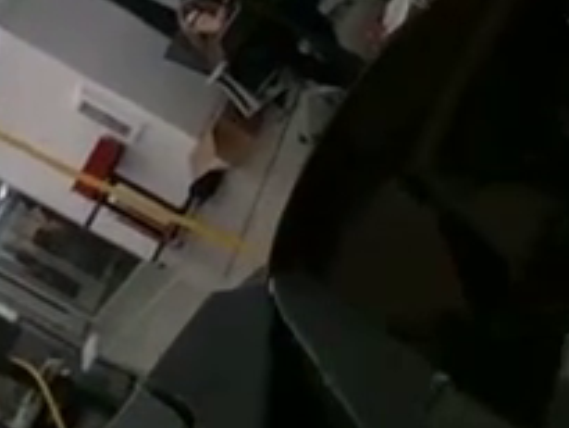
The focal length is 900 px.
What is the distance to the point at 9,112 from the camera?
188.85 inches

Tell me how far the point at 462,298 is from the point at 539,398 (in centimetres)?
1.8

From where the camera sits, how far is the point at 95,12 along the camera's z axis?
477.8 cm

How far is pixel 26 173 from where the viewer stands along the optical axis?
4.815m

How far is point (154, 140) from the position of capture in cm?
493.8

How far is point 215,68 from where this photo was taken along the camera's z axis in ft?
15.417

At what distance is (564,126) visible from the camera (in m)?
0.143

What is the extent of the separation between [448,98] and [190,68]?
4820mm

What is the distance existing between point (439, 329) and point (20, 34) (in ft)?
16.079

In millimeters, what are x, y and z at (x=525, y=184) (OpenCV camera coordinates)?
(36, -5, 142)

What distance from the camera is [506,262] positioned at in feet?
0.463

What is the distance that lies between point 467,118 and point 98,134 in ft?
15.939

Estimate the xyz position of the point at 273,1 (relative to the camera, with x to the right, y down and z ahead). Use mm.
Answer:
(-63, -1094, 4593)

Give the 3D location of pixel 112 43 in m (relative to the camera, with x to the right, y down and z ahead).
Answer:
(-0.941, -0.931, 4.789)

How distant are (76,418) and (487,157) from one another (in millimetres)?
2832

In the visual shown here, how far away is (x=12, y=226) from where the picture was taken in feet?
15.626

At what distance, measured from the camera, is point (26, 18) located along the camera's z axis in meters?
4.719
